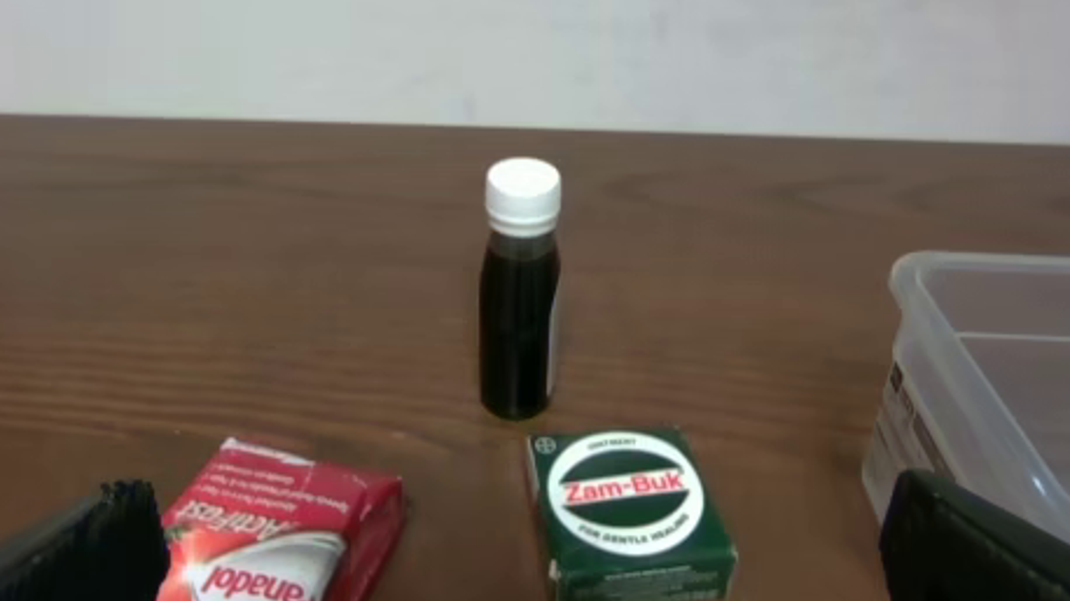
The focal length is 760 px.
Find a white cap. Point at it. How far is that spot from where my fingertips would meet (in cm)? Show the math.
Where the fingertips would meet: at (497, 514), depth ≈ 9.5 cm
White cap: at (524, 183), depth ≈ 29.1 cm
Ahead = object depth - fingertip depth = 29.1 - 9.5 = 19.6 cm
Right of the fingertips ≈ 0.8 cm
Down from the fingertips ≈ -5.7 cm
Total distance = √(ahead² + right² + down²) = √(19.6² + 0.8² + (-5.7)²) = 20.4 cm
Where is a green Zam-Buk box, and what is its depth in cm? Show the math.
Position in the image: (636, 546)
Edges: (540, 526), (712, 508)
Apparent span = √((712 - 540)² + (526 - 508)²) = 173 px
Physical span ≈ 6.2 cm
Depth = focal length · physical span / apparent span = 760 · 6.2 / 173 = 27.2 cm
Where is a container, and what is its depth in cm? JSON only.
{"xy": [1068, 384], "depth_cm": 29.4}
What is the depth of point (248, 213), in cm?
50.2
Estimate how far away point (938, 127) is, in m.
0.596
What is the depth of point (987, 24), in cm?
55.1
